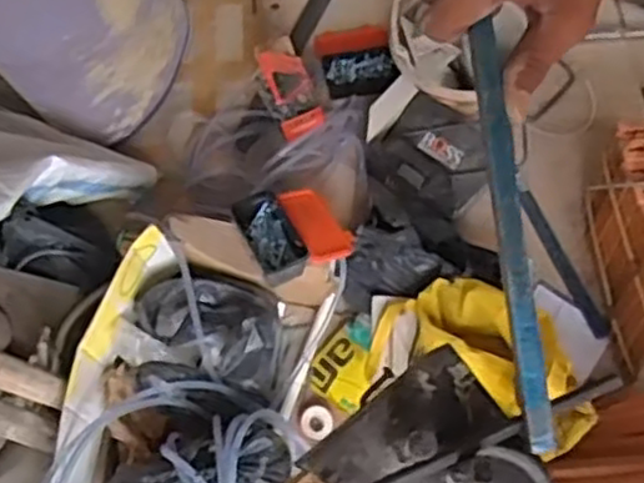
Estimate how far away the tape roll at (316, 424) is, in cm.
131.0
